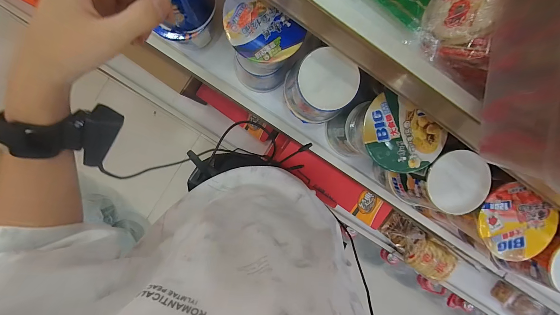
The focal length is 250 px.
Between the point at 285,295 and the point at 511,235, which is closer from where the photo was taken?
the point at 285,295

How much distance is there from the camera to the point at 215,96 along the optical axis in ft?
2.569

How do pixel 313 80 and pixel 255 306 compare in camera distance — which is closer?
pixel 255 306

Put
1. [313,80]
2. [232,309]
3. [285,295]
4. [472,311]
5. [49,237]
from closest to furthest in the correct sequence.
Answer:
[232,309] → [285,295] → [49,237] → [313,80] → [472,311]

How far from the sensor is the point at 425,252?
3.141 ft

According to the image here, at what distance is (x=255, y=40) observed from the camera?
15.57 inches

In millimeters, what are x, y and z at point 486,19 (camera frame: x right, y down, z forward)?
(230, -154, 274)

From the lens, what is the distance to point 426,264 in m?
0.964

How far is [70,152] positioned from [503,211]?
0.660 m

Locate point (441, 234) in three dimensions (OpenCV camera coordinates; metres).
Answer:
(0.415, 0.198, 0.631)

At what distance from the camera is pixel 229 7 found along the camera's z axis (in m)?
0.386

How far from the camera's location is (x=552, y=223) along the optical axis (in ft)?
1.462

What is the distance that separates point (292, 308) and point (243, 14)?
1.326ft

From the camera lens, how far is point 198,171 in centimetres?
50.2

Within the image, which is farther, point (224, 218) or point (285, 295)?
point (224, 218)

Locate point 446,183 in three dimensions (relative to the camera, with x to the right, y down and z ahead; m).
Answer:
(0.292, 0.045, 0.432)

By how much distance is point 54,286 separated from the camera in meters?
0.185

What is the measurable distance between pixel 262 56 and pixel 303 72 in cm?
7.5

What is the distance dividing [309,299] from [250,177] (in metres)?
0.278

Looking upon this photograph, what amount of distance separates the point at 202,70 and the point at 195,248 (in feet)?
1.527

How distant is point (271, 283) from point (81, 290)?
0.155 meters

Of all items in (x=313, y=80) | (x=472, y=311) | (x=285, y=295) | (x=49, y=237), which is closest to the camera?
(x=285, y=295)

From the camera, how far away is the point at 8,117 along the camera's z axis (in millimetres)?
215
